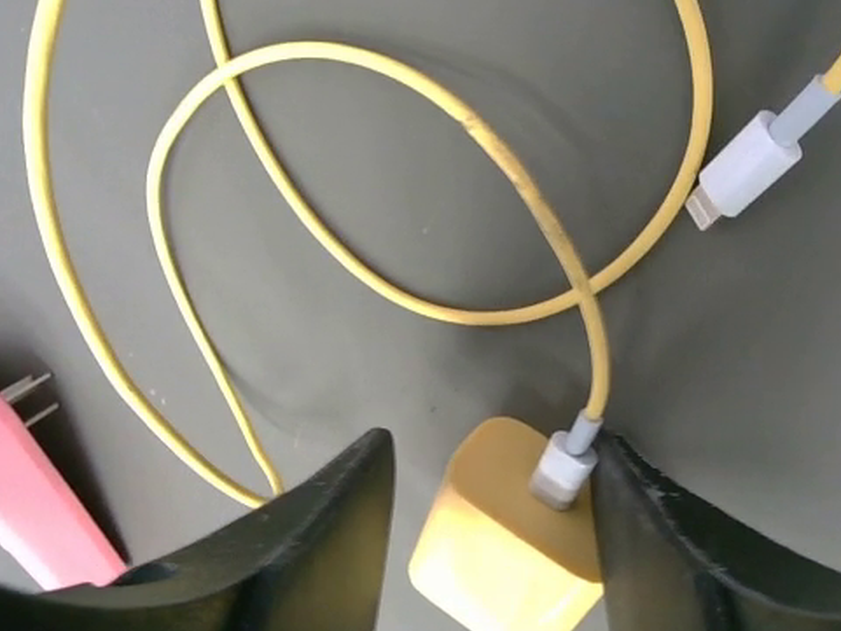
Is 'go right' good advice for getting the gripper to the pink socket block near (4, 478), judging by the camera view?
No.
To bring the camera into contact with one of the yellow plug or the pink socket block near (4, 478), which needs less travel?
The yellow plug.
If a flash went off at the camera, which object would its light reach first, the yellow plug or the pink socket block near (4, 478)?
The yellow plug.
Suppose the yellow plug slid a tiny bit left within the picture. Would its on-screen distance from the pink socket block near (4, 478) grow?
No.
